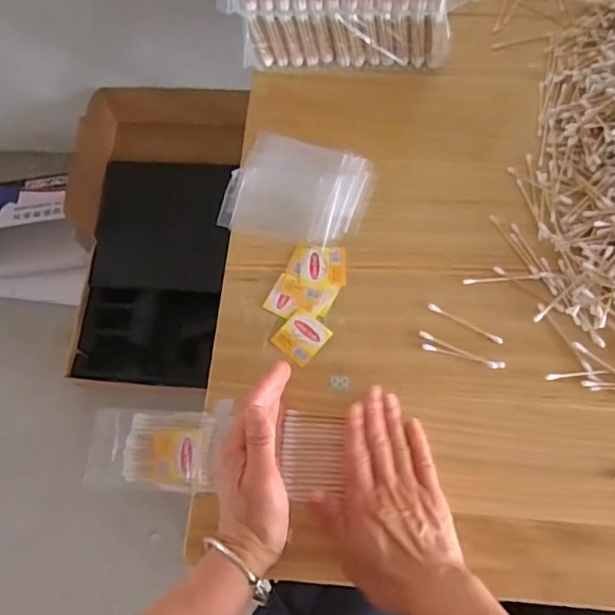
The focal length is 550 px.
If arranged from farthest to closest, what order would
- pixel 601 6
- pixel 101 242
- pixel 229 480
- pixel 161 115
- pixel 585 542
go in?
1. pixel 161 115
2. pixel 101 242
3. pixel 601 6
4. pixel 585 542
5. pixel 229 480

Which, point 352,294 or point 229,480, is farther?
point 352,294

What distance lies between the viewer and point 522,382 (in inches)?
19.33

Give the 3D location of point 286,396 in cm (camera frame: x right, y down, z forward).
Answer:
(-1.9, 8.0, 49.2)

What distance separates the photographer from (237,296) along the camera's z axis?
0.536 m

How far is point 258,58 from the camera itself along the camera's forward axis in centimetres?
63.8

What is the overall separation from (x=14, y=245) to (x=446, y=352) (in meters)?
1.462

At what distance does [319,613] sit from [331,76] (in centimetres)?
56.0

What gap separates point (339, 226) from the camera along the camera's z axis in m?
0.558

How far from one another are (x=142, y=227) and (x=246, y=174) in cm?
75.8

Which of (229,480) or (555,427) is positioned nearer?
(229,480)

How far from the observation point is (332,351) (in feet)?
1.682

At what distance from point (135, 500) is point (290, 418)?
89.4 centimetres

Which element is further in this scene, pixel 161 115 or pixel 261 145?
pixel 161 115

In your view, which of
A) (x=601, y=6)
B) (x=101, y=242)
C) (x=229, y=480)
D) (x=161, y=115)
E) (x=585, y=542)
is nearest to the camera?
(x=229, y=480)

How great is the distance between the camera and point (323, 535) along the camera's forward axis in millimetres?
431

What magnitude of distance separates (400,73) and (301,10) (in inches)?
5.61

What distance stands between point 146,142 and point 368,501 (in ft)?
4.096

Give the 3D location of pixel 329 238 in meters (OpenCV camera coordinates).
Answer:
(0.023, -0.070, 0.555)

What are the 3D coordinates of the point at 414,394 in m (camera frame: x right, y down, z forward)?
(0.097, 0.079, 0.494)

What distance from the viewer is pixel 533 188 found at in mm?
569

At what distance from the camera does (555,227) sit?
54.9 centimetres

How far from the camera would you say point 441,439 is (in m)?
0.483
